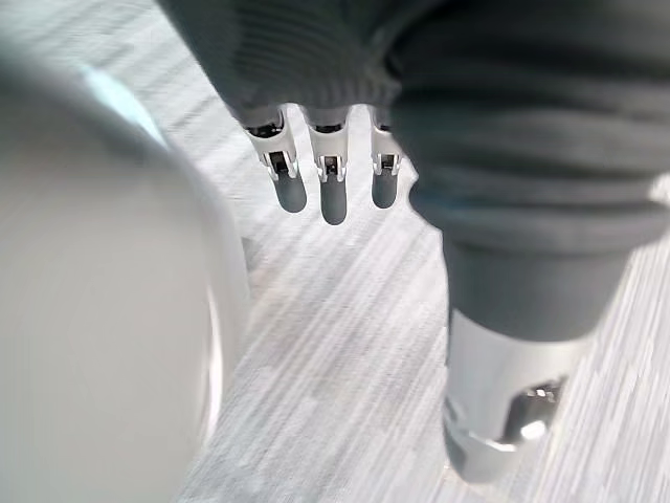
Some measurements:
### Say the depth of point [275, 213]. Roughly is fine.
About 58cm.

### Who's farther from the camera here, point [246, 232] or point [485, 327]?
That would be point [246, 232].

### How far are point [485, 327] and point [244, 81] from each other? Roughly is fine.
My estimate is 7cm.

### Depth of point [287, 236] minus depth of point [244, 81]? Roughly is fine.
Approximately 53cm.

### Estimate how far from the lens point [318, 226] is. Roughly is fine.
Maybe 63cm.

